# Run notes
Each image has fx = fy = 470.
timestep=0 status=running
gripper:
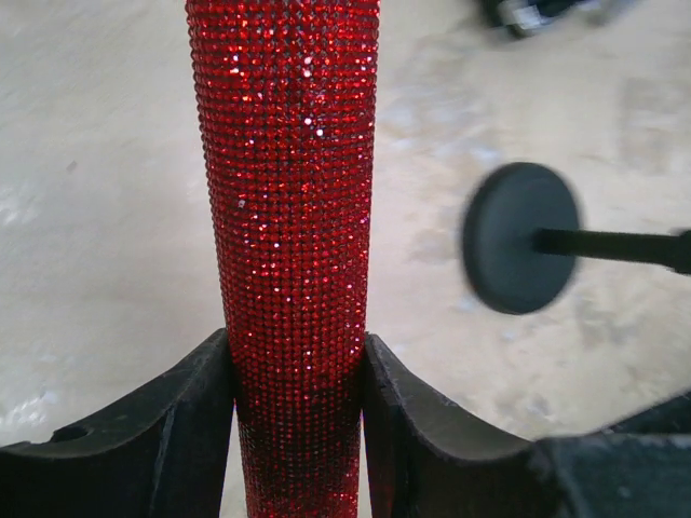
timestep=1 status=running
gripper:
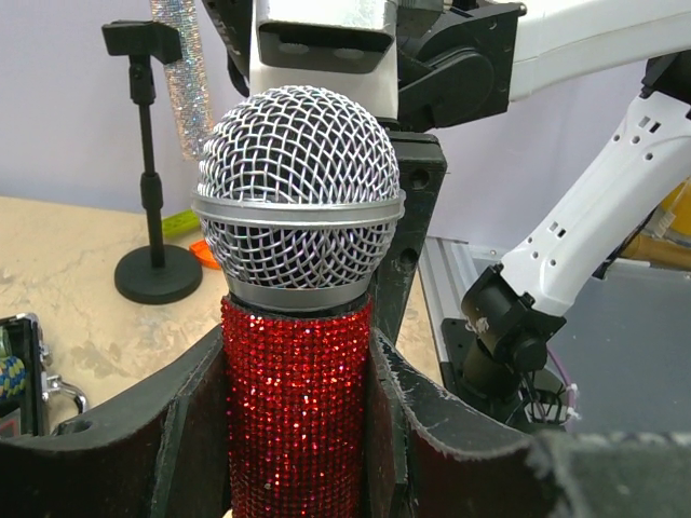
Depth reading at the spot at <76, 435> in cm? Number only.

6.7

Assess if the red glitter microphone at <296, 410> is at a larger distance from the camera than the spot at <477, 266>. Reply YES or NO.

NO

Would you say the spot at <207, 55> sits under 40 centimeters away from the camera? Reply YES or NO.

NO

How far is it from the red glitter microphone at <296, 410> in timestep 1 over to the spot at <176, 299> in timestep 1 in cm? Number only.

50.2

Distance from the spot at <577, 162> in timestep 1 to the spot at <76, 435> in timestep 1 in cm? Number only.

75.1

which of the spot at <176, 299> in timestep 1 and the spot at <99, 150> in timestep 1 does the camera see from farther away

spot at <99, 150> in timestep 1

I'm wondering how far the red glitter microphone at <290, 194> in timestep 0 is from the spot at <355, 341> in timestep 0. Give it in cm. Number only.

4.5

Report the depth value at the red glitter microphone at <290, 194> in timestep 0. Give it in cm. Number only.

9.5

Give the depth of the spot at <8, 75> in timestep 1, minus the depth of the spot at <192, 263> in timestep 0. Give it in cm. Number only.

37.0

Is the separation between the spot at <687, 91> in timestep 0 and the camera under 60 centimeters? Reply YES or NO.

YES

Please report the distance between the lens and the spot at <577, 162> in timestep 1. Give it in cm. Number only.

69.3

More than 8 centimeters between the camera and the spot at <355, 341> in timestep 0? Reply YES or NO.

YES

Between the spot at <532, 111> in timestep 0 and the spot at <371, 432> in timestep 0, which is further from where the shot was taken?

spot at <532, 111> in timestep 0

